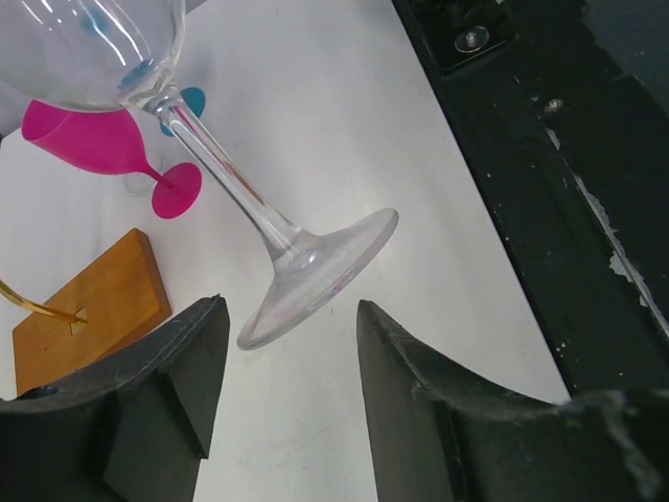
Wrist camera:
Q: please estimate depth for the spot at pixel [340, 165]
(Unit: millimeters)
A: 444mm, roughly.
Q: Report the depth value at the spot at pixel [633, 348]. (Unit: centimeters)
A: Estimated at 29.4cm.
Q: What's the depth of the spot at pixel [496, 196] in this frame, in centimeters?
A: It's 36.9cm away.
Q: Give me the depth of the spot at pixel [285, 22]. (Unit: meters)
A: I'd estimate 0.567m.
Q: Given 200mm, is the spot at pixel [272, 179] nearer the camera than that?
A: No
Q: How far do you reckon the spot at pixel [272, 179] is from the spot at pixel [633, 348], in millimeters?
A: About 339mm.
